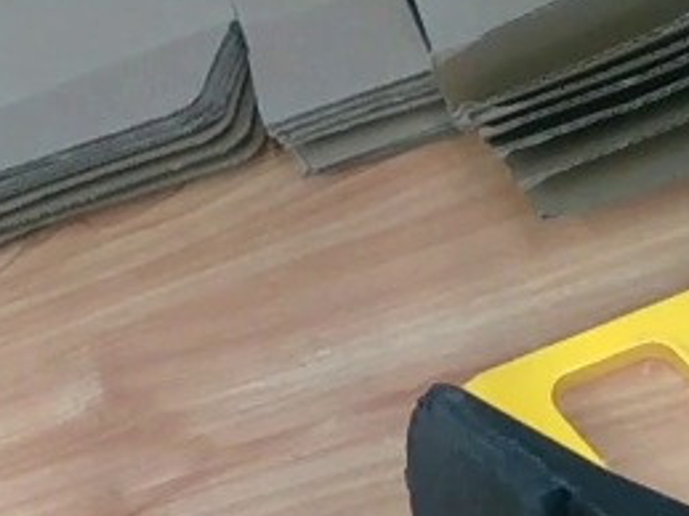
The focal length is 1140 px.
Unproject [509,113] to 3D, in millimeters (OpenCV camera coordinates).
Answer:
(42, -39, 319)

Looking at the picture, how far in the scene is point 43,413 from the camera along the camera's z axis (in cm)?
38.4

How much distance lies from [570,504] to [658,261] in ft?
0.882

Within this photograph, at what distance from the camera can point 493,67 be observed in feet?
1.027

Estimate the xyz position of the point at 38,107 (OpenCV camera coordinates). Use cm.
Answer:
(-11.2, -5.5, 40.4)

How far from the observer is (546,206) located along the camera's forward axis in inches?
13.19

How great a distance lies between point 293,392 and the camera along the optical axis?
0.368 metres

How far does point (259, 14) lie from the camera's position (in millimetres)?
405

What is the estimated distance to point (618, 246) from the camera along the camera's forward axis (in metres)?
0.366

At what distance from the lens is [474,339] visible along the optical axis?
0.363 m

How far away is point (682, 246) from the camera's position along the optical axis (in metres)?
0.362

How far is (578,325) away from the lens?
35.9cm

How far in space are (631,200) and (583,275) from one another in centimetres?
2.7

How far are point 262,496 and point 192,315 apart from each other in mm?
67

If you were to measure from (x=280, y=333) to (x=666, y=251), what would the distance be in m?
0.118

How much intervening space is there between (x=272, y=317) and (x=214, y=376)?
27 millimetres

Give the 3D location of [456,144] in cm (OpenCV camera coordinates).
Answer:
(3.4, -3.7, 38.9)
